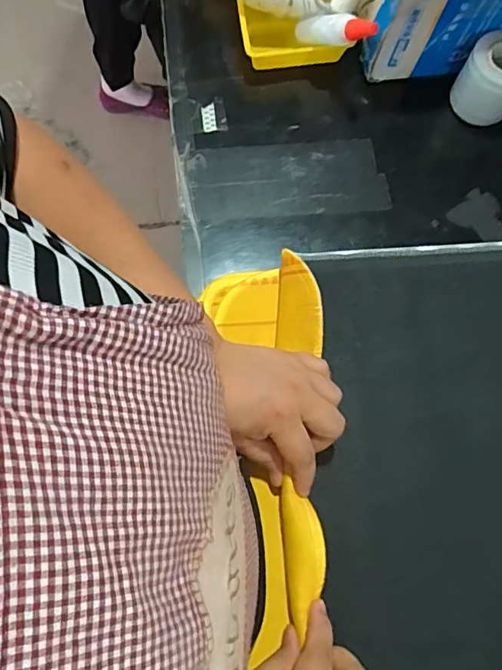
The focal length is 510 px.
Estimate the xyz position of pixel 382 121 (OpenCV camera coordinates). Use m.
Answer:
(0.145, -0.235, 0.573)

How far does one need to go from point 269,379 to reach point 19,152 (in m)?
0.227

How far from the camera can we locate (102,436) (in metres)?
0.185

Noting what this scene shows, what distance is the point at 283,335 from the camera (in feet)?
1.421

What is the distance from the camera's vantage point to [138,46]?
1.405m

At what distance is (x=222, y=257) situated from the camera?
522 mm

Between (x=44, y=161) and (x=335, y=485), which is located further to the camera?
(x=335, y=485)

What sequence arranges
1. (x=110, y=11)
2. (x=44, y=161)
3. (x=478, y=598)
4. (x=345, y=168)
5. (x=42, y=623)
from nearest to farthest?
(x=42, y=623) < (x=44, y=161) < (x=478, y=598) < (x=345, y=168) < (x=110, y=11)

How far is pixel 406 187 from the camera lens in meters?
0.550

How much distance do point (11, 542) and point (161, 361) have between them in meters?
0.090

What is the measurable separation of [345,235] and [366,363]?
14.8 cm

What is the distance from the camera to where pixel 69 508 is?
0.554 feet

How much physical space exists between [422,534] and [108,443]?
36.4 centimetres

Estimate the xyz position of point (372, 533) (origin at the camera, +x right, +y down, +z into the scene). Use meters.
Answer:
(0.108, 0.177, 0.454)

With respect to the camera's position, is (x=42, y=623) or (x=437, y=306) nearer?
(x=42, y=623)

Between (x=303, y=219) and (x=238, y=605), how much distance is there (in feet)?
1.263

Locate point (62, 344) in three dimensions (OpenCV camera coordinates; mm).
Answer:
(-67, 3, 184)

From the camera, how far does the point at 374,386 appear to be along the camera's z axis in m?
0.457

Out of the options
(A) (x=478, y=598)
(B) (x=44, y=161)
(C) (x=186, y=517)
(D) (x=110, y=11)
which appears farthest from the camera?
(D) (x=110, y=11)

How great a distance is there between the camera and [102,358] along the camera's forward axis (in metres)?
0.197

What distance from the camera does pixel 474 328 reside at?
470 mm

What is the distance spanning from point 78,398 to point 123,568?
61mm

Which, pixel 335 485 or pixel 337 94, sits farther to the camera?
pixel 337 94
